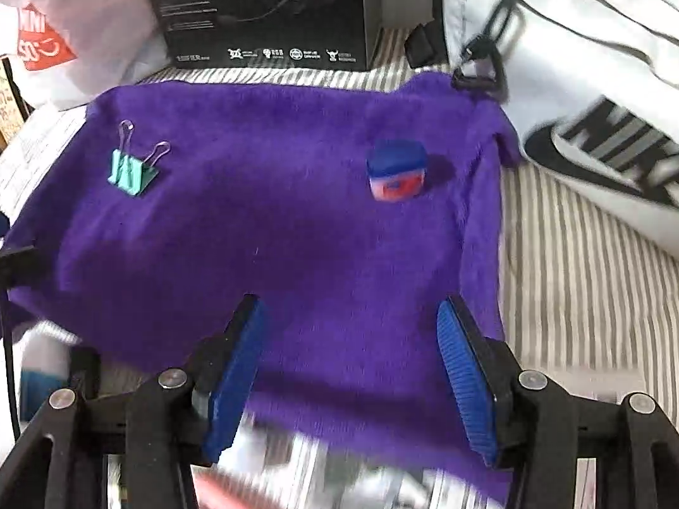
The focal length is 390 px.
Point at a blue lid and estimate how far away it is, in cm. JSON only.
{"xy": [392, 158], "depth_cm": 22.4}
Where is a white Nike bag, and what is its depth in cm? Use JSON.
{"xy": [669, 81], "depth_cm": 15.0}
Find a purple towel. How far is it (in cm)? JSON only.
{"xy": [258, 201], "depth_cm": 25.3}
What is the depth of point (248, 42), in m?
0.333
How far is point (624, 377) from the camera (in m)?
0.160
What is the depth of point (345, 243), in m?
0.230
